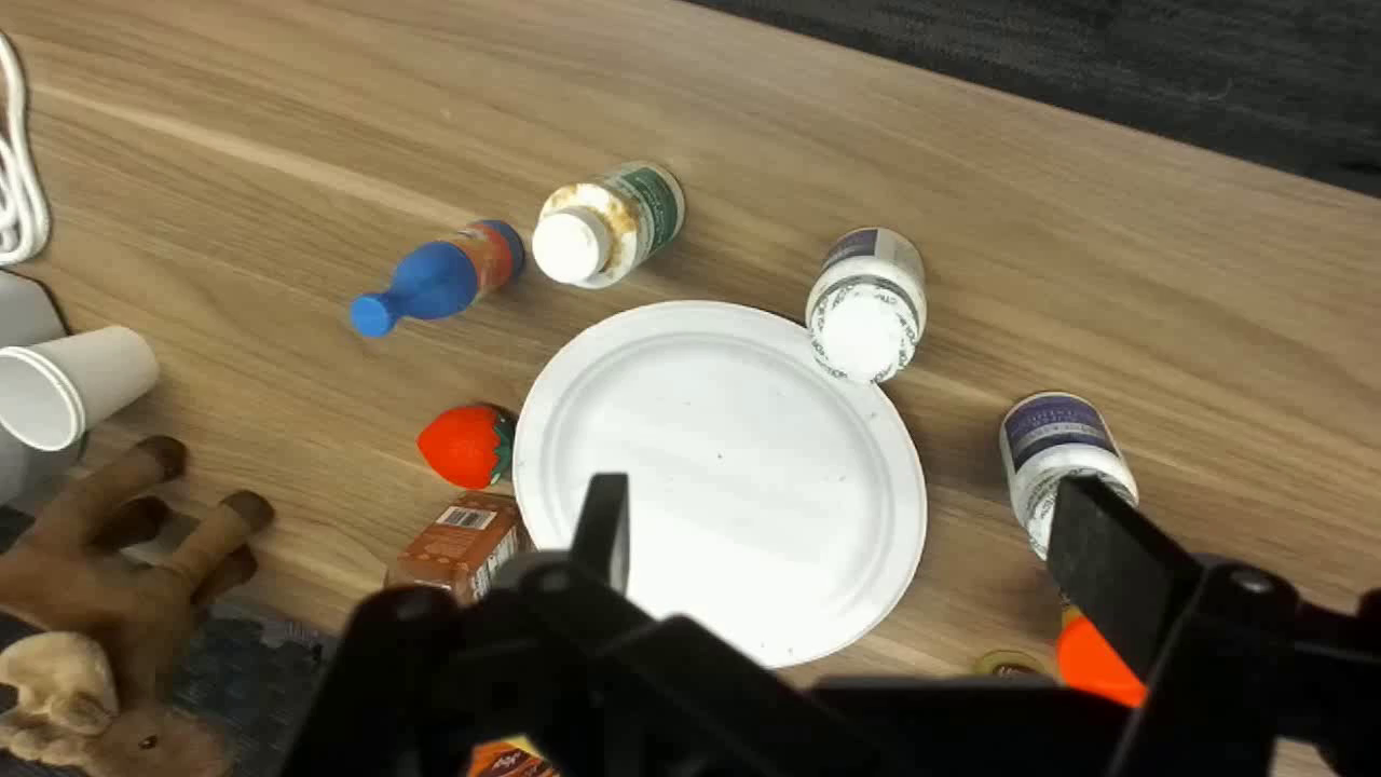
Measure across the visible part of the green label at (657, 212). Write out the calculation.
True size: about 3.2 cm
Edge pixels: (639, 169), (669, 239)
Size in the image = sqrt((669 - 639)^2 + (239 - 169)^2) = 76 px
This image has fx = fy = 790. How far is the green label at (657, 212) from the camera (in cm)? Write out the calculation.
Depth = focal length * true size / size in the image = 790 * 3.2 / 76 = 33.3 cm
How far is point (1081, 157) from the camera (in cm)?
32.3
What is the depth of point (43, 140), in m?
0.452
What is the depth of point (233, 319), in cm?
46.9
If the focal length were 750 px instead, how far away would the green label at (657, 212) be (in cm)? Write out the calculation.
Depth = focal length * true size / size in the image = 750 * 3.2 / 76 = 31.6 cm
